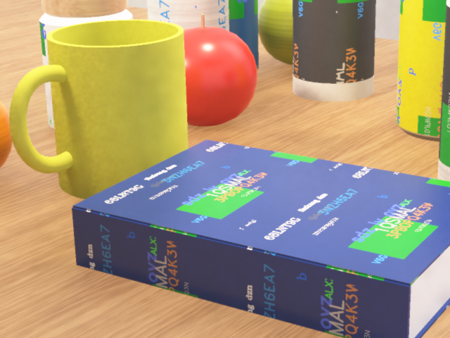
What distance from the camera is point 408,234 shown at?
452 millimetres

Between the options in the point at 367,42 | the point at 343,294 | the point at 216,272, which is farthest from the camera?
the point at 367,42

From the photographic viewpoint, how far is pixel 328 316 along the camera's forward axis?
0.43m

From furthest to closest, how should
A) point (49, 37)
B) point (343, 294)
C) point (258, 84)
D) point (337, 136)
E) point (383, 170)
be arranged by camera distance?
1. point (258, 84)
2. point (337, 136)
3. point (49, 37)
4. point (383, 170)
5. point (343, 294)

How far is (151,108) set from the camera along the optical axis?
57.9cm

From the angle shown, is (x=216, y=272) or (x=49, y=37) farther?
(x=49, y=37)

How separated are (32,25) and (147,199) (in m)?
0.67

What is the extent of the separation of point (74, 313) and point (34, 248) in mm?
82

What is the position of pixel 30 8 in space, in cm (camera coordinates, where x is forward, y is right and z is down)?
(123.7, -24.6, -20.3)

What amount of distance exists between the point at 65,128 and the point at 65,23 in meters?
0.12

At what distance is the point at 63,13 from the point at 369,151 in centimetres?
23.2

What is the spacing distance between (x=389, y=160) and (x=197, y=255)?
0.755 feet

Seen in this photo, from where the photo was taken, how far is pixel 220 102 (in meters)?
0.70

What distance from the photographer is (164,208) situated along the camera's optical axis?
1.609ft

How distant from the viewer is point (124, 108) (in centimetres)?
57.3

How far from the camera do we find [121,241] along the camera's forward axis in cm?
48.5

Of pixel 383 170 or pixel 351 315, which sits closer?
pixel 351 315

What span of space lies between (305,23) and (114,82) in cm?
25.8

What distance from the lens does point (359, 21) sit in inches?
30.45

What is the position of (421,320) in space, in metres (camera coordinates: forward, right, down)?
(0.431, 0.087, 0.066)

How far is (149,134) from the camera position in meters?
0.58

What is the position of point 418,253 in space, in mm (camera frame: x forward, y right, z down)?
(432, 86, 37)

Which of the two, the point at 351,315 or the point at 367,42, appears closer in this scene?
the point at 351,315
